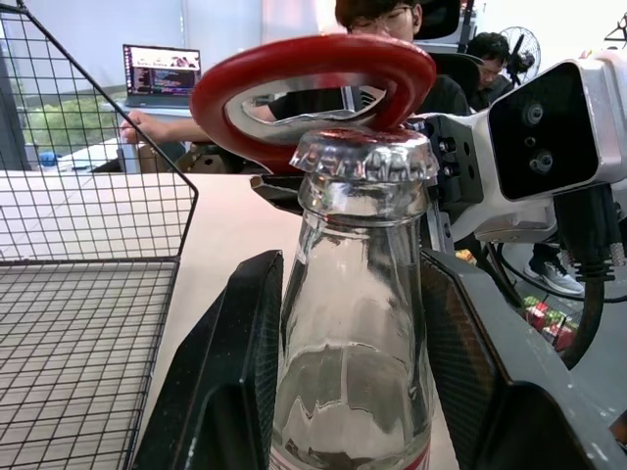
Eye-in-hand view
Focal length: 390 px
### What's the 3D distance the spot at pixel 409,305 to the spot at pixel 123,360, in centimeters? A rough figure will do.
23 centimeters

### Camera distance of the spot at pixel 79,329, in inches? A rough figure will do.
11 inches

